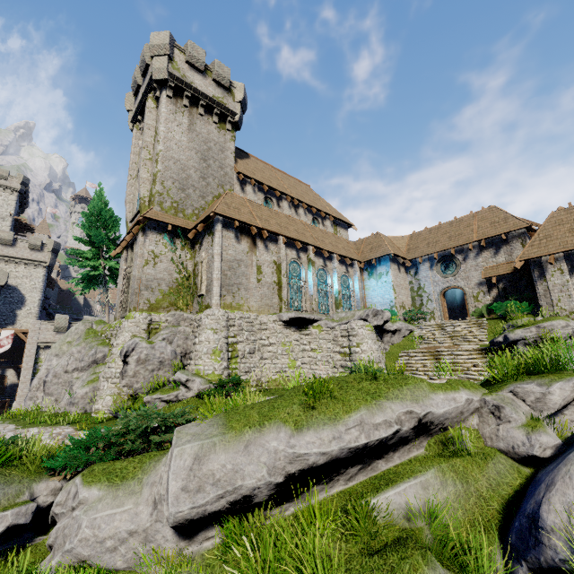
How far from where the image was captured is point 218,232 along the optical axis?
56.1 ft

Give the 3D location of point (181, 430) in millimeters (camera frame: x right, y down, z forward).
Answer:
(-2292, 3111, 6242)

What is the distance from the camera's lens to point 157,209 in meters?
18.2

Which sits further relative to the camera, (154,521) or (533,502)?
(154,521)

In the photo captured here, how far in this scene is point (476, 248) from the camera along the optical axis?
2253 cm

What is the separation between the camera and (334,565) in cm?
444

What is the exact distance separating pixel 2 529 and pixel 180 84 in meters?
24.7

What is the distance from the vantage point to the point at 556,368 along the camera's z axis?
6.86 m

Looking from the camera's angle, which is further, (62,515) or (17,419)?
(17,419)

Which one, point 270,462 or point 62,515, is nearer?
point 270,462

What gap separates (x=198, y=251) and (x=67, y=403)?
34.7ft

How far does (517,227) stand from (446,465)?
70.9 ft

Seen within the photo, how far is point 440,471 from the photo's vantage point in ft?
18.0

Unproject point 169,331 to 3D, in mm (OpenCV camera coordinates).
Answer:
(-6461, 2451, 15844)

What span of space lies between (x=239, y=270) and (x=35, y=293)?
40.2 metres

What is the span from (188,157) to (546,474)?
23.0m

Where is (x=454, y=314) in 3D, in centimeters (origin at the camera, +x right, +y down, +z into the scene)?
(1632, 267, 2800)

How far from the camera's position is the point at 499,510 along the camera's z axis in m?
4.93

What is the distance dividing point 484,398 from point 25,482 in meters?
10.4

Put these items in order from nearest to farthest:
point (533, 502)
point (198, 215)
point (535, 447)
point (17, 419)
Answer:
1. point (533, 502)
2. point (535, 447)
3. point (17, 419)
4. point (198, 215)

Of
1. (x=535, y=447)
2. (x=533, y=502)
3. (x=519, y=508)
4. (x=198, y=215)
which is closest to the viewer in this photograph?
(x=533, y=502)

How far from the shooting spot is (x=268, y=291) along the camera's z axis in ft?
62.4

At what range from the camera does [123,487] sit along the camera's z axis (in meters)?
5.91
